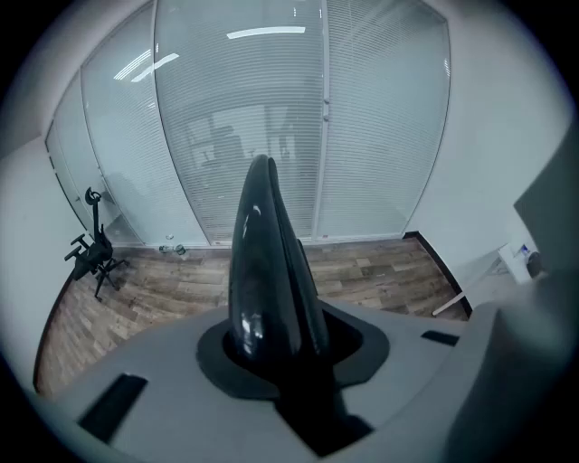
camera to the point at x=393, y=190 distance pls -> ~1.04 metres
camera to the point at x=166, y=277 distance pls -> ~1.14 metres
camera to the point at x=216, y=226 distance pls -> ~1.27 metres
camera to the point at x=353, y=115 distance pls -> ~0.68 metres
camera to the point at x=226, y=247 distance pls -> ~1.44 metres
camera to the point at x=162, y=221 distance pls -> ~1.16 metres
